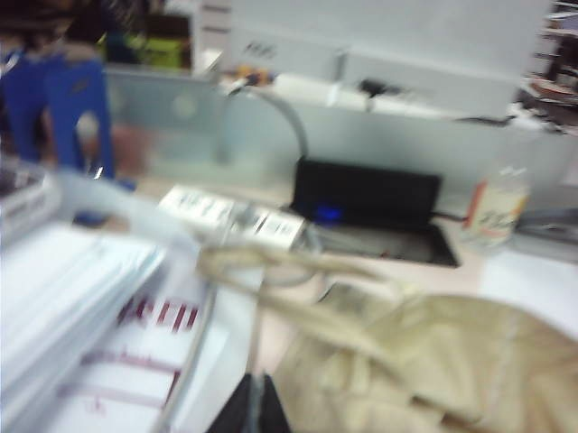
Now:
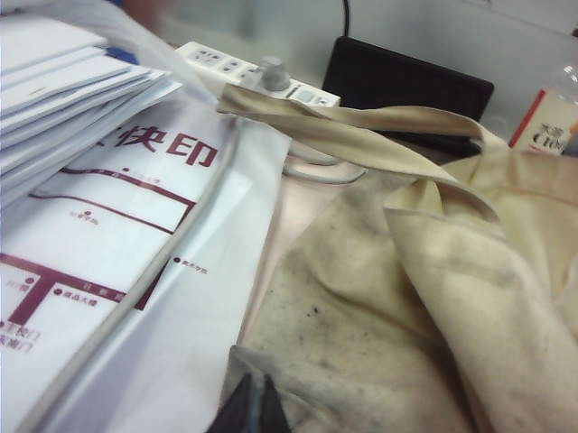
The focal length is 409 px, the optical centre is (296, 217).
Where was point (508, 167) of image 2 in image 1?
[428, 308]
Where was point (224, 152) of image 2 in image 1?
[203, 312]
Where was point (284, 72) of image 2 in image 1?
[253, 210]
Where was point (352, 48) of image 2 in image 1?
[312, 166]
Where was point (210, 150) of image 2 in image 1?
[192, 311]
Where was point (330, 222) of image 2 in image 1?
[296, 358]
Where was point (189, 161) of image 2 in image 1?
[174, 328]
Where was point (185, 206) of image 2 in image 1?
[172, 377]
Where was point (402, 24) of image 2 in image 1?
[353, 137]
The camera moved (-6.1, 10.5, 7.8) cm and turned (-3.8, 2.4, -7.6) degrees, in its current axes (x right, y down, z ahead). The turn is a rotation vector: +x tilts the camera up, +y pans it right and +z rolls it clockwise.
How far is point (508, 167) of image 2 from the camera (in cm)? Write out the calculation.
In image 1: (428, 308)
Lens distortion: small
Corrected for the turn = (428, 308) rotated by (3.8, -2.4, 7.6) degrees = (397, 294)
Parallax in y = 294 - 167 = 127 px
Pixels from centre = 294 - 217 = 77 px
Depth = (focal length * move down - pixels from centre * move ahead) / parallax = (409 * 10.5 - 77 * 7.8) / 127 = (4294.5 - 600.6) / 127 = 3693.9 / 127 = 29.1 cm
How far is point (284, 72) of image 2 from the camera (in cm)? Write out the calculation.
In image 1: (253, 210)
Lens distortion: small
Corrected for the turn = (253, 210) rotated by (3.8, -2.4, 7.6) degrees = (239, 176)
Parallax in y = 176 - 72 = 104 px
Pixels from centre = 176 - 217 = -41 px
Depth = (focal length * move down - pixels from centre * move ahead) / parallax = (409 * 10.5 - (-41) * 7.8) / 104 = (4294.5 - (-319.8)) / 104 = 4614.3 / 104 = 44.4 cm
